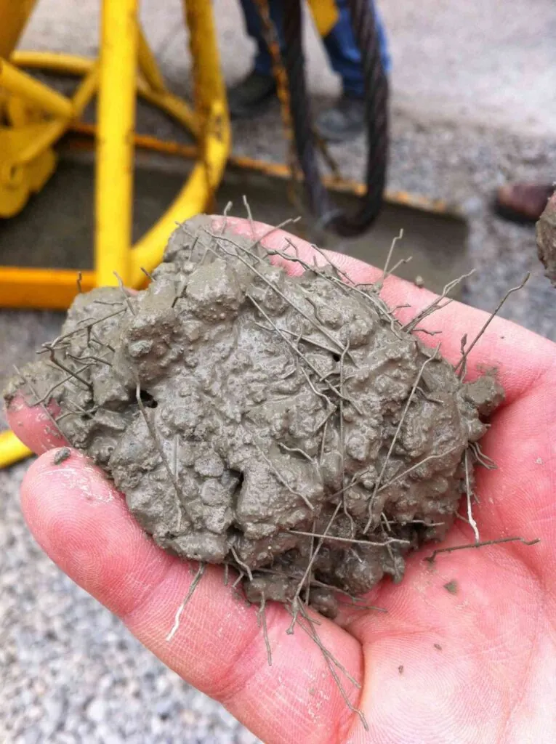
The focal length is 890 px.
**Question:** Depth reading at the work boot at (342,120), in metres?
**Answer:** 2.14

